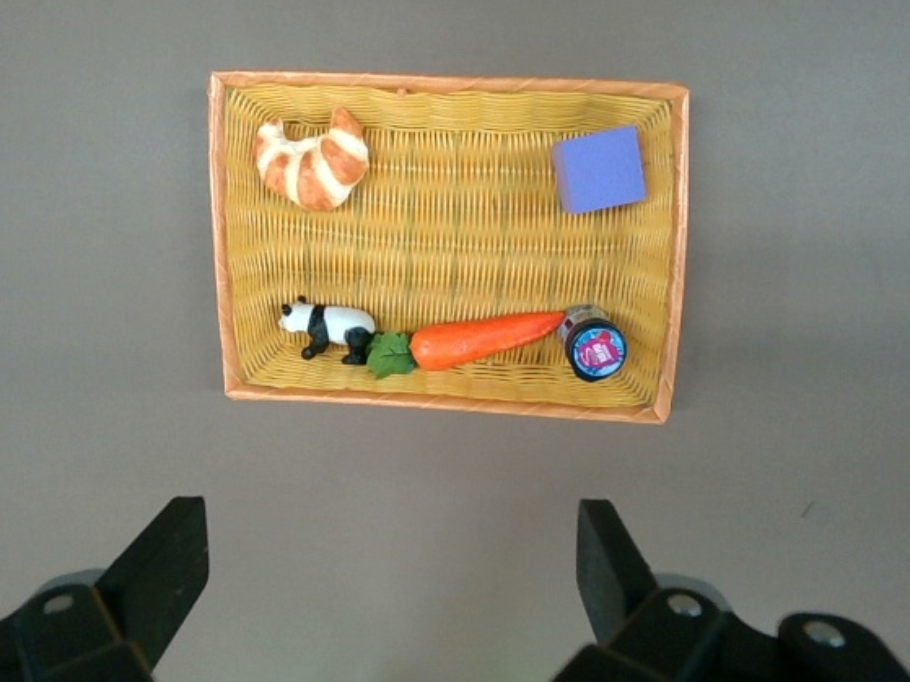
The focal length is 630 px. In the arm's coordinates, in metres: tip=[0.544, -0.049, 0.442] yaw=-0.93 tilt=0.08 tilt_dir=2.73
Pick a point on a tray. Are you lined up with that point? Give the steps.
Tray: at (443, 83)
Going straight down, the gripper lands at: (453, 304)
Gap right in the image ≈ -0.004 m
Gap up in the image ≈ 0.190 m
Image right, in the arm's axes = (cos(yaw), sin(yaw)) = (cos(-0.93), sin(-0.93)) = (0.598, -0.802)
Image up, in the arm's axes = (-sin(yaw), cos(yaw)) = (0.802, 0.598)
Move = gap right × image right + gap up × image up = -0.004 × (0.598, -0.802) + 0.190 × (0.802, 0.598) = (0.150, 0.117) m
Goal = tip + move = (0.544, -0.049) + (0.150, 0.117) = (0.694, 0.068) m
Distance to move = √(0.150² + 0.117²) = 0.190 m
Lined up (within 0.02 m)? 0.190 ≥ 0.02, so no
